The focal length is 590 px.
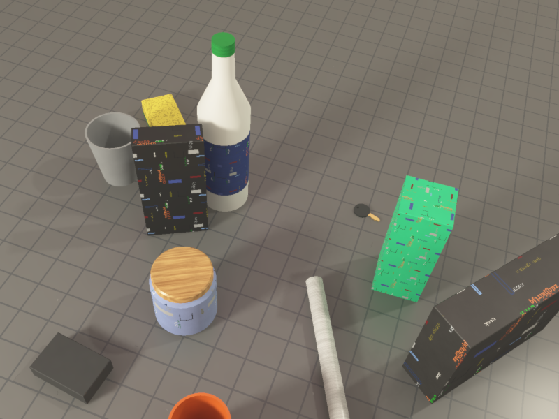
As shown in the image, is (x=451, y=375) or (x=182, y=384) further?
(x=182, y=384)

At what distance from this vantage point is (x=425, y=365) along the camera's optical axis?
29.50 inches

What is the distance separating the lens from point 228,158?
2.828 feet

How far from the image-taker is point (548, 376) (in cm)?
81.0

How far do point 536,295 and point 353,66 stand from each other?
671 millimetres

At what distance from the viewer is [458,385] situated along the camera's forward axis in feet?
2.59

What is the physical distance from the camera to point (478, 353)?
27.55 inches

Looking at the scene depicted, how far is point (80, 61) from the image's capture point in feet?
3.85

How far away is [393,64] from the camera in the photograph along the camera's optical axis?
1231mm

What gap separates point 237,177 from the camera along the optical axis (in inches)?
35.49

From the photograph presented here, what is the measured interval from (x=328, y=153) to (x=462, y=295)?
433mm

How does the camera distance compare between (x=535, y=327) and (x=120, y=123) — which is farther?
(x=120, y=123)

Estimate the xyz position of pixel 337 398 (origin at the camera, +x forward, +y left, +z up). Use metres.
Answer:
(0.746, -0.074, -0.239)

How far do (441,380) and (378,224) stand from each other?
299mm

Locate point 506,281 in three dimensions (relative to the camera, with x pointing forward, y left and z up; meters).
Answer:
(0.707, -0.272, -0.086)

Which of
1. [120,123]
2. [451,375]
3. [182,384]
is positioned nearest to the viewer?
[451,375]

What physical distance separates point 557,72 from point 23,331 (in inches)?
44.63

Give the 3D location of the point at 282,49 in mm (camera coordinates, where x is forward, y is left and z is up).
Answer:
(1239, -7, 337)

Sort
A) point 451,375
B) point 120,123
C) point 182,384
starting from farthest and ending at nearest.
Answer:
point 120,123
point 182,384
point 451,375

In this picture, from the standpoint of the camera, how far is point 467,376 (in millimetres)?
771

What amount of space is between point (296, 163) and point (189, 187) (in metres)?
0.25

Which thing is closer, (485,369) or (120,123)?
(485,369)

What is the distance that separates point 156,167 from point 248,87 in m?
0.41
